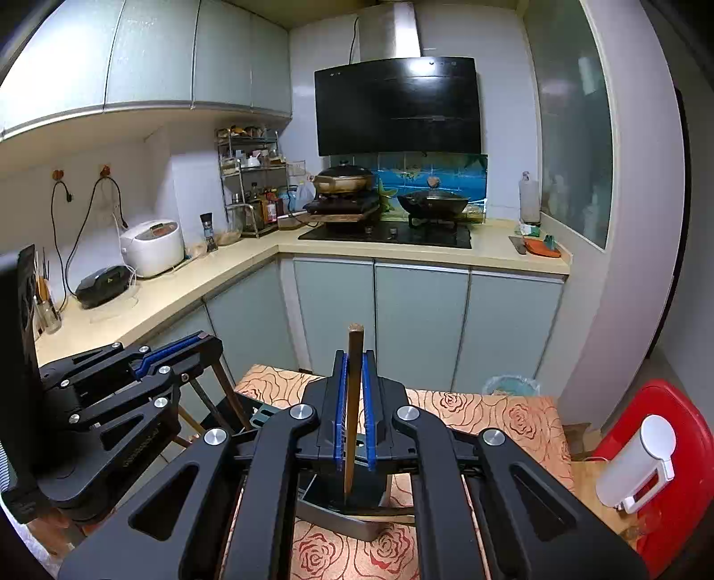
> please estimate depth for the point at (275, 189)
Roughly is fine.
149 cm
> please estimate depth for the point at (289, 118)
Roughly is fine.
139 cm
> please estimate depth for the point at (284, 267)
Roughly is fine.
120 cm
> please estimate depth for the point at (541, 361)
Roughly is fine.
95 cm
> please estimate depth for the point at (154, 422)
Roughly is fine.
8 cm
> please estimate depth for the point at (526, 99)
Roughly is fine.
93 cm
